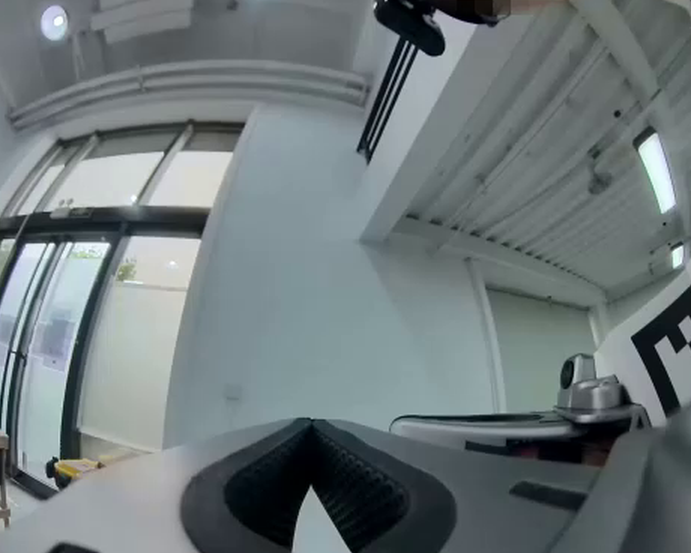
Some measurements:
What depth would a depth sensor at the camera report for pixel x=481, y=296, in meters?
It's roughly 1.99 metres from the lens.

What depth would a depth sensor at the camera report for pixel x=379, y=326, in meters?
It's roughly 1.50 metres from the lens.

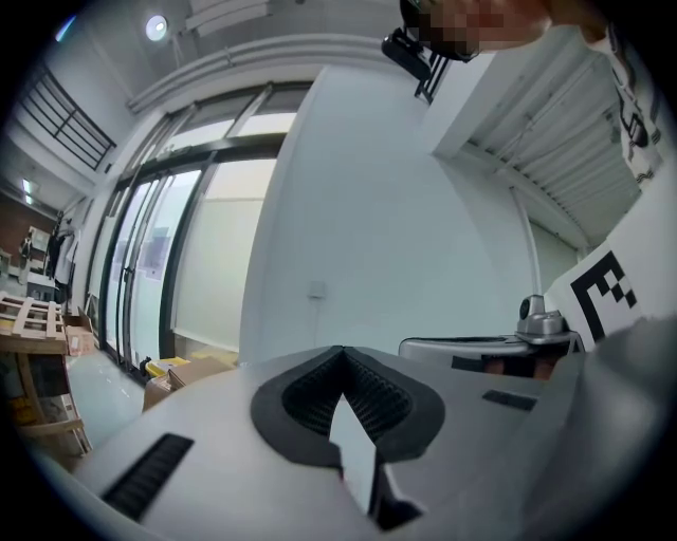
What depth would a depth sensor at the camera report for pixel x=384, y=325, in meters?
It's roughly 0.76 metres from the lens.

What depth would a depth sensor at the camera report for pixel x=435, y=253, in meters?
It's roughly 0.87 metres from the lens.

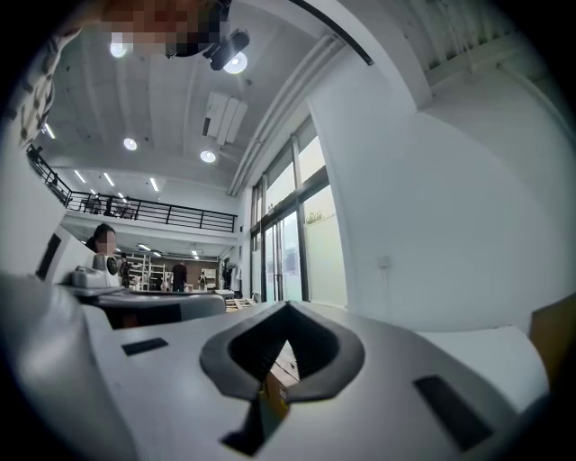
What depth would a depth sensor at the camera report for pixel x=367, y=213, in meters?
It's roughly 1.09 metres from the lens.

What depth would a depth sensor at the camera report for pixel x=213, y=193, in meters?
It's roughly 5.11 metres from the lens.

